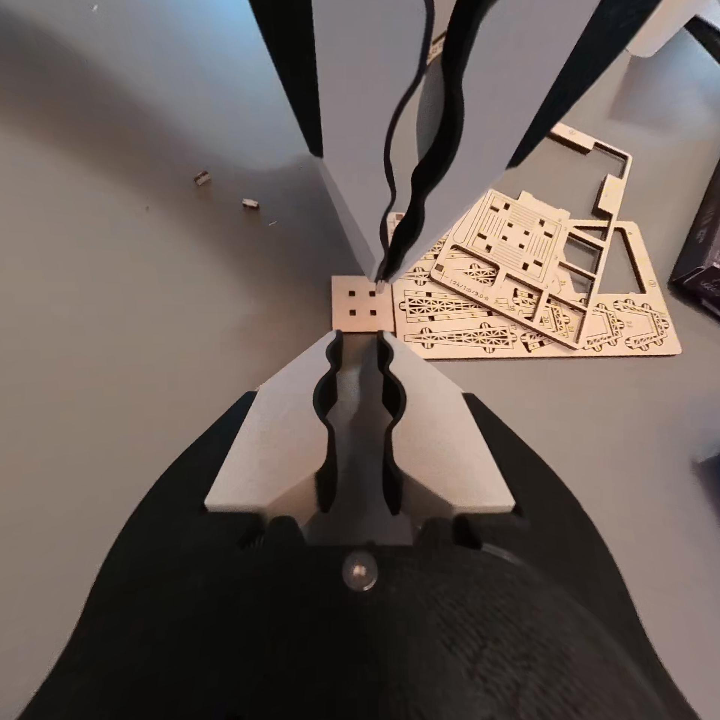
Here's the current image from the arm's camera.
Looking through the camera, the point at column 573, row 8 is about 65 millimetres away.
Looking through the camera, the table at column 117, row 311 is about 147 millimetres away.
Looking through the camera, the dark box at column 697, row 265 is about 174 millimetres away.
